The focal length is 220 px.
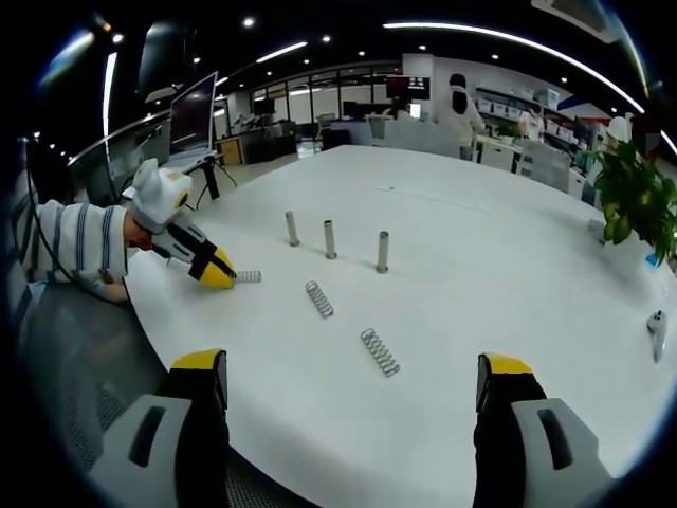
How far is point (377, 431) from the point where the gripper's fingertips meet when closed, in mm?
87

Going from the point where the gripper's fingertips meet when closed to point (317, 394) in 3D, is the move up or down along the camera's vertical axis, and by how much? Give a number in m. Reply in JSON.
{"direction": "down", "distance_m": 0.062}

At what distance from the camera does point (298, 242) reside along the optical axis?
36.6cm

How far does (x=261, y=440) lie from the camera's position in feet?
0.439

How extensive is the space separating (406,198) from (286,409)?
0.483 metres

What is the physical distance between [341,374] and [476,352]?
143 mm

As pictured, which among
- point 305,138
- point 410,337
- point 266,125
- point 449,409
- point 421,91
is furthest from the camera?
point 305,138

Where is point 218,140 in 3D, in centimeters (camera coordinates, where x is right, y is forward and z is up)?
(-330.6, 444.7, 301.3)

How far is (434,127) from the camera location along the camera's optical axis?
3.453ft

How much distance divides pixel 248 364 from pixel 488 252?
387 mm

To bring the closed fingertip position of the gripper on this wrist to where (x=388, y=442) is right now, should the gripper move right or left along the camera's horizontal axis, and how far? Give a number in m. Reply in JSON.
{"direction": "right", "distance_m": 0.030}

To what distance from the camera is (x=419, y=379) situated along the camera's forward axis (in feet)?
0.592

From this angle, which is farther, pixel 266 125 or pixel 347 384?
pixel 266 125

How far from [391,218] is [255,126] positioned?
18.362ft

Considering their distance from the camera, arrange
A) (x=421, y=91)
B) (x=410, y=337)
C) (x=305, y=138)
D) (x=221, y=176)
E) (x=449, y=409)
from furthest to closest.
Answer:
(x=305, y=138) > (x=221, y=176) > (x=421, y=91) > (x=410, y=337) > (x=449, y=409)

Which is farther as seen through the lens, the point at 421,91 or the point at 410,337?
the point at 421,91

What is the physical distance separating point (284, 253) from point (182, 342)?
208 mm

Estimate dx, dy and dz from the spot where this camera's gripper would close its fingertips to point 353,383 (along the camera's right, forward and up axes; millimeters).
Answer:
(2, 57, -53)

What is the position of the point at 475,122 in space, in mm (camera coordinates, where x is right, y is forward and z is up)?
(1389, 1813, 1478)

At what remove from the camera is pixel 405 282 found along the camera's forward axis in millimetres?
287

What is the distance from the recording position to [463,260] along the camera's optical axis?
315mm

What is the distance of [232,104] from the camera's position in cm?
470.6

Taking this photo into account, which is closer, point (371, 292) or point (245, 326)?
point (245, 326)

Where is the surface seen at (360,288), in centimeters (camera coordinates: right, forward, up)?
(1.6, 28.1, -3.8)

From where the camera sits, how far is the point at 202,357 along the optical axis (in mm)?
68

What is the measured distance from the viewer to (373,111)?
4549 mm

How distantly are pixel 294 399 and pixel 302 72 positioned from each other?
696.9 centimetres
